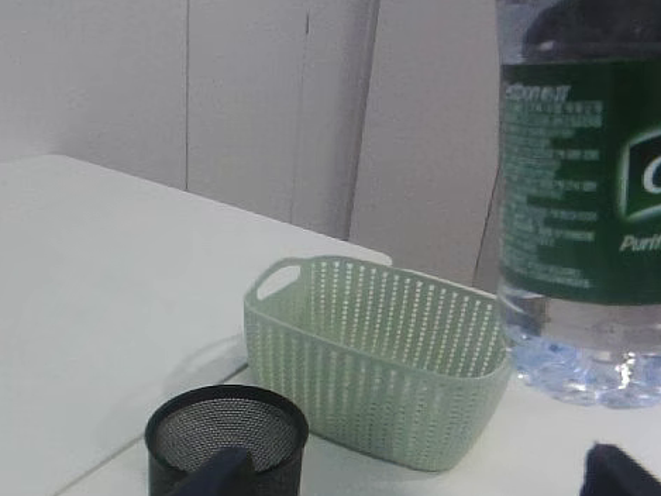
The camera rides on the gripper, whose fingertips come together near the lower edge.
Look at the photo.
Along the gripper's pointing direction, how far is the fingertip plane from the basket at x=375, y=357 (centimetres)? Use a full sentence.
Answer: Along where the gripper points, the separation between its tips and the basket at x=375, y=357 is 32.9 centimetres.
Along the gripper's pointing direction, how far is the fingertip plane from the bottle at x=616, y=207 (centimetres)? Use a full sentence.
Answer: Along where the gripper points, the separation between its tips and the bottle at x=616, y=207 is 5.2 centimetres.
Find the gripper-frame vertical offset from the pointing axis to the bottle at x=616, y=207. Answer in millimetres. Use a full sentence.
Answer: In the gripper's own frame, the vertical correction needed to align with the bottle at x=616, y=207 is 39 millimetres up.
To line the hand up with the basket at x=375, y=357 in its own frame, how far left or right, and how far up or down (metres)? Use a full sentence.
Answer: The sideways and vertical offset from the gripper's axis to the basket at x=375, y=357 is 0.024 metres to the left and 0.126 metres down.
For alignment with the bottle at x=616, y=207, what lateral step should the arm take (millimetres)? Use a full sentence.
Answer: The left-right offset of the bottle at x=616, y=207 with respect to the end effector is 45 millimetres to the right.
